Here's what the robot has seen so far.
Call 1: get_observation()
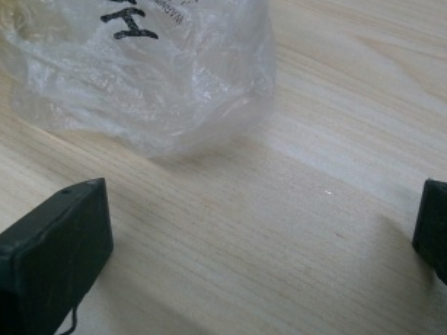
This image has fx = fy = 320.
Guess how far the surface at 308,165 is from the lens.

11.1 cm

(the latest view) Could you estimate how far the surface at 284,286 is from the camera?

9.2 cm

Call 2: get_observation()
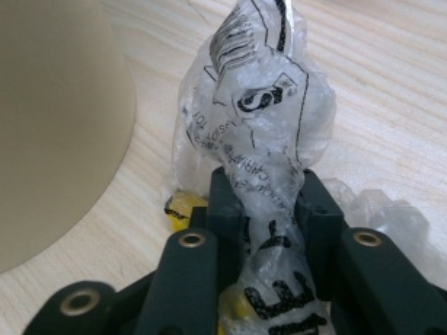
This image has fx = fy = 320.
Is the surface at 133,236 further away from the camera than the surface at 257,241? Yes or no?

yes

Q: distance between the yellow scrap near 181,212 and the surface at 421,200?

8.5 cm

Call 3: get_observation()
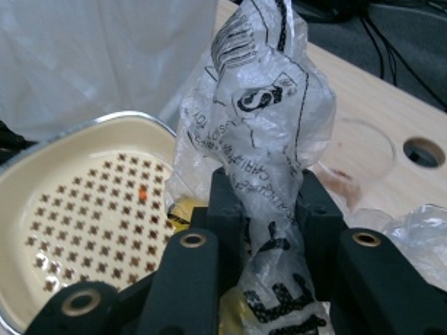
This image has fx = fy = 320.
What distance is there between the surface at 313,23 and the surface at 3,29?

174.3 cm

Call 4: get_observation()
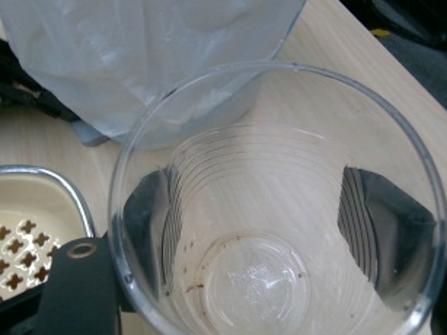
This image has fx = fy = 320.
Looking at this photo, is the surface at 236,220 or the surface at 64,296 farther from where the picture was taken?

the surface at 236,220

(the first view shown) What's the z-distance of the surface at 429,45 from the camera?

13.6 cm

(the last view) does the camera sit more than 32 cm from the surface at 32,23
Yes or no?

no

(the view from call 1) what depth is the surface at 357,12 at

14.7 cm

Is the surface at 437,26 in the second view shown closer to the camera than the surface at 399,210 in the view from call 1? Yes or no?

no

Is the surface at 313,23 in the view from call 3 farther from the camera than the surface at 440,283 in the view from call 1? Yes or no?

yes

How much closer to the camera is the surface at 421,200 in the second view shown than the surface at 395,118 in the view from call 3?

30.5 cm

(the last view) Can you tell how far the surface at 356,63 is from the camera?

42.0 cm

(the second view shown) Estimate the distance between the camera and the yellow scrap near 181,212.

9.7 cm

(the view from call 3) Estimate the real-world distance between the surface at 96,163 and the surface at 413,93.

147.7 cm

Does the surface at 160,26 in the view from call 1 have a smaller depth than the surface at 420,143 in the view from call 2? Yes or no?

yes

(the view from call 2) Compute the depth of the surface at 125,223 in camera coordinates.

11.8 cm

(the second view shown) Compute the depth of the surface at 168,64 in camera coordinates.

15.0 cm

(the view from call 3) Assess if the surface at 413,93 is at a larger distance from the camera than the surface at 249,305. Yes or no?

yes

